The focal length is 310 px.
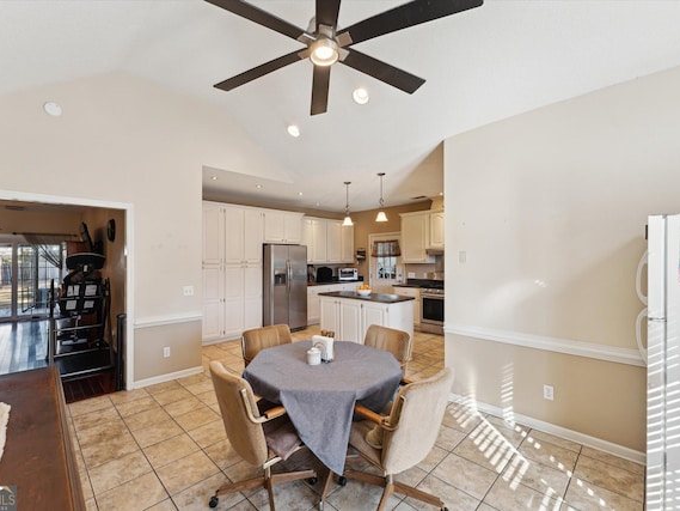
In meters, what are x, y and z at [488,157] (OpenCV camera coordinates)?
(1.42, -0.95, 3.11)

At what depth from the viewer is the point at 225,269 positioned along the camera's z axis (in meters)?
5.28

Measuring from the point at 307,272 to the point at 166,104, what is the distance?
4.21m

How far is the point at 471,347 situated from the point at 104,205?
4.19 metres

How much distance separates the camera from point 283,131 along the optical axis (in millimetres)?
4079

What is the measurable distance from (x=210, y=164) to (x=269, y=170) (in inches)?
35.6

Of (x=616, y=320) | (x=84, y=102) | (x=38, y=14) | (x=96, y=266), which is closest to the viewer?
(x=38, y=14)

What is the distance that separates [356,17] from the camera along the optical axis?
246cm

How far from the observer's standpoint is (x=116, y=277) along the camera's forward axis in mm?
4568

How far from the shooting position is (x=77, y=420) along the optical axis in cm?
275

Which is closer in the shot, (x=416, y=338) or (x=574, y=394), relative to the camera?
(x=574, y=394)

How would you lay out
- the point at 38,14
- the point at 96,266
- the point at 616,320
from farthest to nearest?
the point at 96,266 > the point at 616,320 > the point at 38,14

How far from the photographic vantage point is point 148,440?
2.50 metres

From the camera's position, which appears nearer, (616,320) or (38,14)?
(38,14)

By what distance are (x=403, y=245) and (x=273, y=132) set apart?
3770 millimetres

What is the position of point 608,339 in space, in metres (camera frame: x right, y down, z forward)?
(2.08, 0.65, 2.54)

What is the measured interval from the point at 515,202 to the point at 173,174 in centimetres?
380

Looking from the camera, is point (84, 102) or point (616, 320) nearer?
point (616, 320)

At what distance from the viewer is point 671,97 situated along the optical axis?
233 cm

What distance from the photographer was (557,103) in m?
2.72

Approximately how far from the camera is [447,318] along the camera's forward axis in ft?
11.2

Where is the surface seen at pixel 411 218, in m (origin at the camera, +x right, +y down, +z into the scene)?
(1.48, -0.78, 6.65)

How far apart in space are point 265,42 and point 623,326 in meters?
3.79
